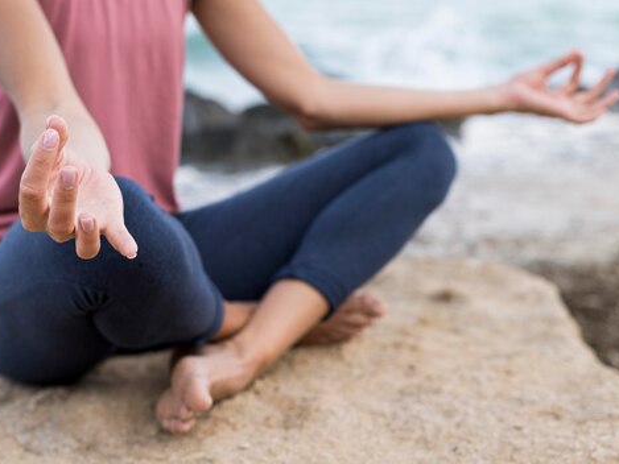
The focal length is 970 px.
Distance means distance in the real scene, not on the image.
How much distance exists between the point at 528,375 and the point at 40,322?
1051 mm

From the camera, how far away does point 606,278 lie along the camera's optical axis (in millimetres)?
3373

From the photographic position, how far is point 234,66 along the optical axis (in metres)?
2.27

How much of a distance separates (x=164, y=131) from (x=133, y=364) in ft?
1.73

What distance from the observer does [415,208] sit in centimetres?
213

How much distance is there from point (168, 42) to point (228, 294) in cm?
57

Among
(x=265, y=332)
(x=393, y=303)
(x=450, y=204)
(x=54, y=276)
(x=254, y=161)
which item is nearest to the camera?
(x=54, y=276)

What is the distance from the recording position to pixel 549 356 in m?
2.26

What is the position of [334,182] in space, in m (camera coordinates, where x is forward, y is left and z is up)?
(2.20, -0.06, 0.11)

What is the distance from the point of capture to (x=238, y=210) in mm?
2143

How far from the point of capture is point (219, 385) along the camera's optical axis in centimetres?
184

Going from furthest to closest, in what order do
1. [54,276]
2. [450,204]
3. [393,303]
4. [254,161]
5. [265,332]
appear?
[254,161], [450,204], [393,303], [265,332], [54,276]

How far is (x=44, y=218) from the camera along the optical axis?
47.3 inches

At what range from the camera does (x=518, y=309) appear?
2.70m

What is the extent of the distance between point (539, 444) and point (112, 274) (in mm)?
813

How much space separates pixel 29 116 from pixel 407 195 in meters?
0.87

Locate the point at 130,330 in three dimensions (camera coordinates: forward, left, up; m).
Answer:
(1.69, 0.31, -0.17)

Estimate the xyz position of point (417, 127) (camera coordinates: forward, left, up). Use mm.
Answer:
(2215, -246, 239)

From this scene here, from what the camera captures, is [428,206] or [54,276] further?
[428,206]

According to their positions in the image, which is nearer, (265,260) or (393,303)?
(265,260)

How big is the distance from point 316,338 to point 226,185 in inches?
130

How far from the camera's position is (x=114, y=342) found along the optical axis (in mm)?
1759

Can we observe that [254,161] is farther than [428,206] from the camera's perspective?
Yes
